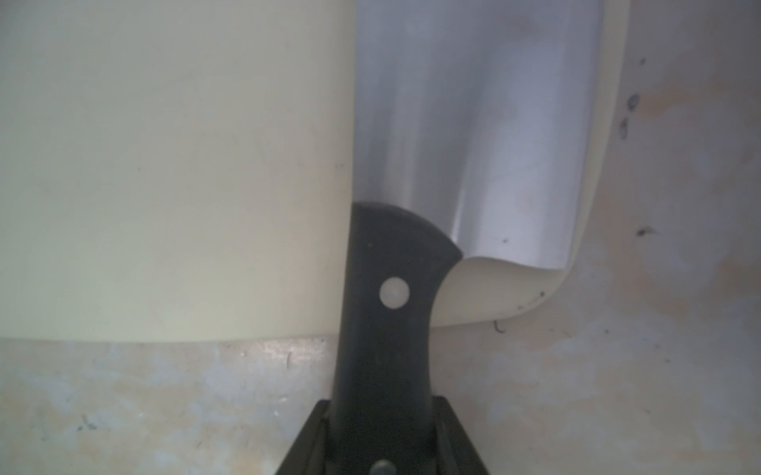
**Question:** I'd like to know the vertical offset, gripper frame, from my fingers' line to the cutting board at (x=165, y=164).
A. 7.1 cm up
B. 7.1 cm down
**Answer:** A

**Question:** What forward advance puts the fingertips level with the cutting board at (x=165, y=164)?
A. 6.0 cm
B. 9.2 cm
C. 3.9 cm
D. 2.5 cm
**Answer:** D

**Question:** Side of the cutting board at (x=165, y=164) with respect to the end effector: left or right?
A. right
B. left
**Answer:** B

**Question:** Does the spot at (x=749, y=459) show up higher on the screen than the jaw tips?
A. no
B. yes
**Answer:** A

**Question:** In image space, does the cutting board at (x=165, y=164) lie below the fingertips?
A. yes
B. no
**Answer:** B

